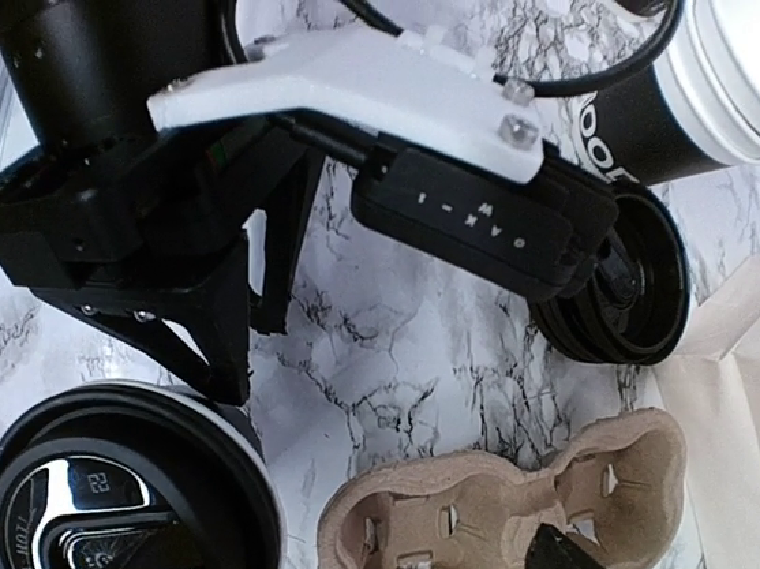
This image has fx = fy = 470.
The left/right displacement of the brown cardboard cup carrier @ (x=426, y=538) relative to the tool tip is 0.045 metres right.
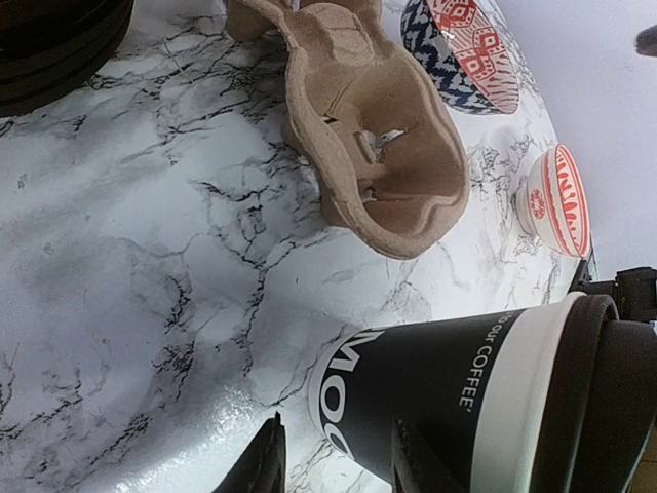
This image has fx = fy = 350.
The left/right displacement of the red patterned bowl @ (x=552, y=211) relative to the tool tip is 0.188 metres right.
